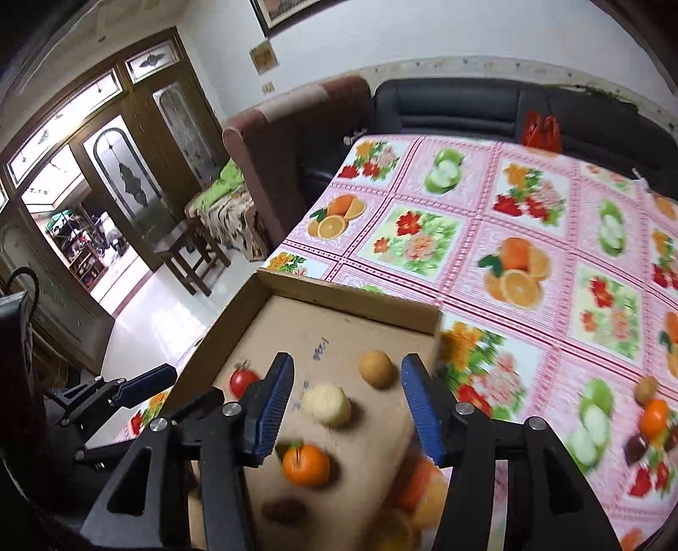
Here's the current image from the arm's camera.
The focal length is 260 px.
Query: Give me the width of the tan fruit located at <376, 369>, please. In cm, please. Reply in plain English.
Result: A grasp on the tan fruit located at <376, 369> requires a jaw opening of about 2.6 centimetres.
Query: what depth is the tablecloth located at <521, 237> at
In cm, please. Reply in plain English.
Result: The tablecloth located at <521, 237> is at a depth of 23.8 centimetres.
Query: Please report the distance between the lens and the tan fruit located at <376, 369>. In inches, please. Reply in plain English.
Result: The tan fruit located at <376, 369> sits 7.5 inches from the camera.
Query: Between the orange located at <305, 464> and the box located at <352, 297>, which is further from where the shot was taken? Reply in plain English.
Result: Between the box located at <352, 297> and the orange located at <305, 464>, the more distant from the lens is the box.
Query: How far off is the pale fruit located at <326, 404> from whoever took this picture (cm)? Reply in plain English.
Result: The camera sees the pale fruit located at <326, 404> at a depth of 16.6 centimetres.
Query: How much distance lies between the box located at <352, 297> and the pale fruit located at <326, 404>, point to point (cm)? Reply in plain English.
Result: Between the box located at <352, 297> and the pale fruit located at <326, 404>, the distance is 9.6 centimetres.
